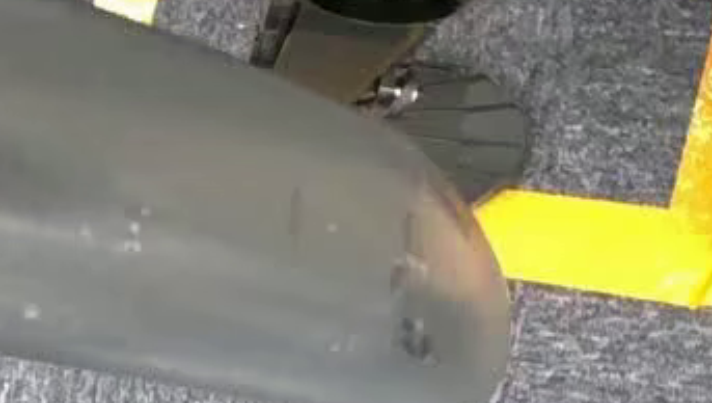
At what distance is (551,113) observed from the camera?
65.2cm

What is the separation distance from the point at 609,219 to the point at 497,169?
0.080 meters

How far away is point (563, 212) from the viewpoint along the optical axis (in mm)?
641

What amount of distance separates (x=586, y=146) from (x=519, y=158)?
43 millimetres

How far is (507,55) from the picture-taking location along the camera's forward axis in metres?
0.665

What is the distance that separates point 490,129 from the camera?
0.646m

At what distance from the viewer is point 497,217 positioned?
652 millimetres

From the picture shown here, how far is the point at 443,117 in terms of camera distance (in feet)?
2.124

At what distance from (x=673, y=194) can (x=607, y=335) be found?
10.0 cm

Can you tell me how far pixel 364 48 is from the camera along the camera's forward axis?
0.361 m

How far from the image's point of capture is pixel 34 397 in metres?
0.720

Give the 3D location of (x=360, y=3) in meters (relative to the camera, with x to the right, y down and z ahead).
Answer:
(0.000, -0.066, 0.318)

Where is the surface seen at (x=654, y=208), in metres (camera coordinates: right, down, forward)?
(0.192, 0.007, 0.627)

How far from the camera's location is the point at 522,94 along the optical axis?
658 mm

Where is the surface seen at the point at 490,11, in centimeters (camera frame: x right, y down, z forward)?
(9.0, -13.1, 67.2)
